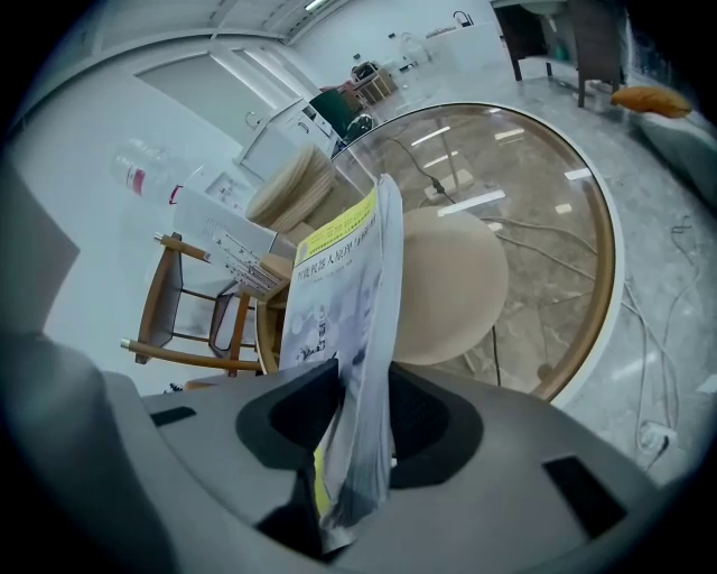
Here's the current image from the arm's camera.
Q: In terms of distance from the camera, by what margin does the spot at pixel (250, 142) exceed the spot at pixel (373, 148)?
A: around 59.4 centimetres
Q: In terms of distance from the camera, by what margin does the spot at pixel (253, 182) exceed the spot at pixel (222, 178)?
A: around 57.0 centimetres
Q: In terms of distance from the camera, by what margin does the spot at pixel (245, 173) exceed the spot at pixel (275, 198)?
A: around 88.1 centimetres
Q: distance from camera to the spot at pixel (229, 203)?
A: around 66.1 centimetres
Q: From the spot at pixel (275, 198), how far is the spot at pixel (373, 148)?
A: around 29.4 centimetres
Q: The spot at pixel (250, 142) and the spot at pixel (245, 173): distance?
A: around 27.8 centimetres
